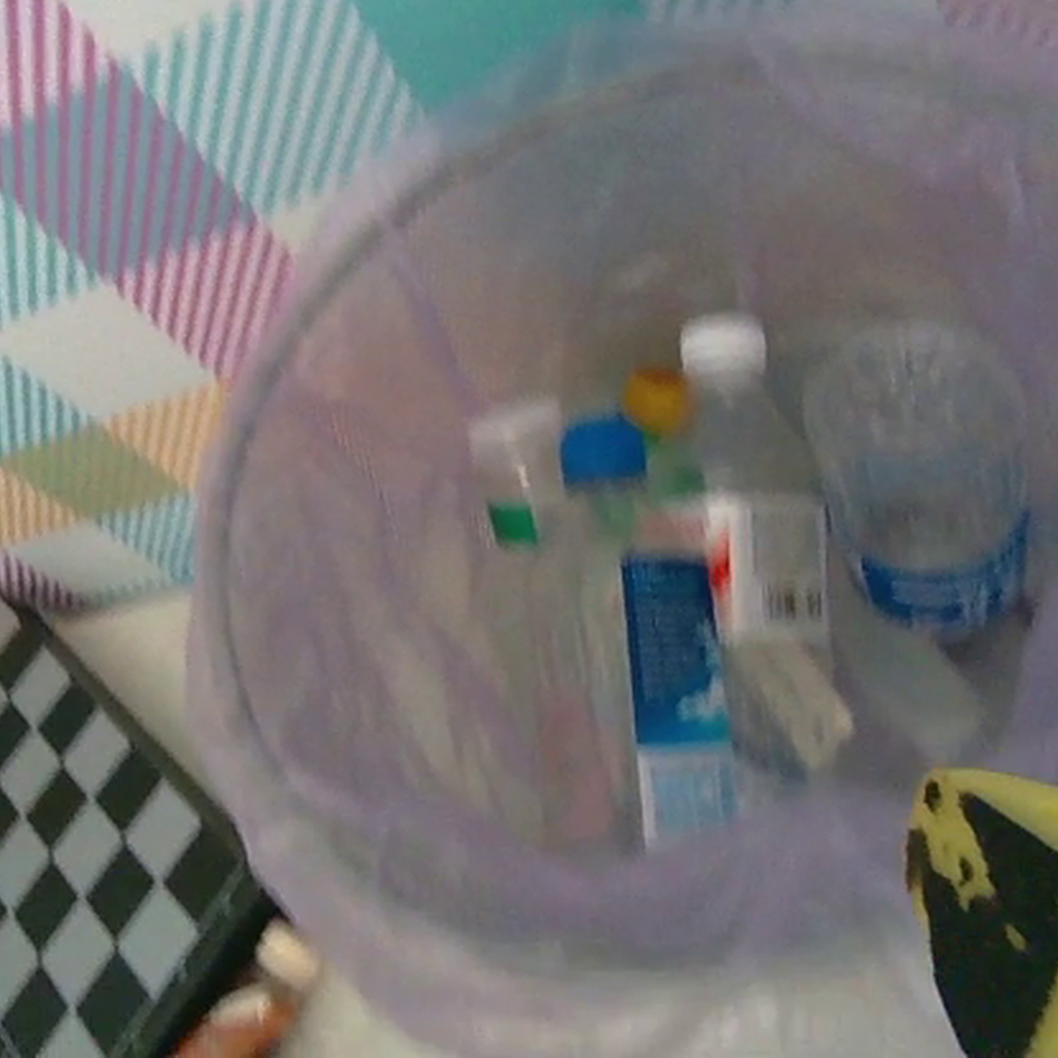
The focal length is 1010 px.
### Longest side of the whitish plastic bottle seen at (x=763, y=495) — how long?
approx. 175 mm

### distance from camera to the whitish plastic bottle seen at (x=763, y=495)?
approx. 356 mm

